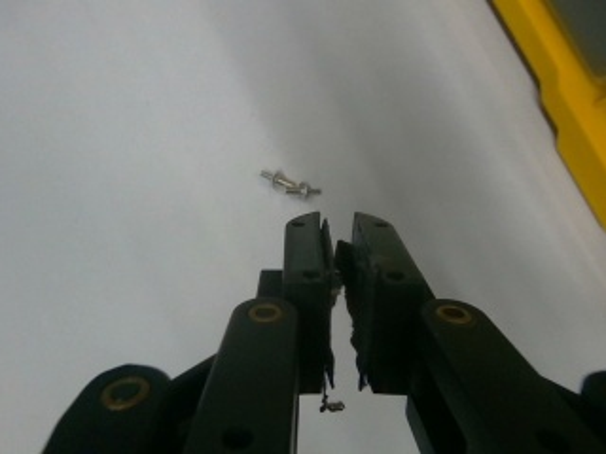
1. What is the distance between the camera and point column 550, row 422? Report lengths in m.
approximately 0.048 meters
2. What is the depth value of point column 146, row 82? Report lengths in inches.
approximately 8.3 inches
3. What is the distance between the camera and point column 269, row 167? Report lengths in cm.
approximately 21.1 centimeters
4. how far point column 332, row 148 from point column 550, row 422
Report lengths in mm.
approximately 177 millimeters
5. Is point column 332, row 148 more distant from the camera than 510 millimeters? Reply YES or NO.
NO
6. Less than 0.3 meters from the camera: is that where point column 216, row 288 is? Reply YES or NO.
YES
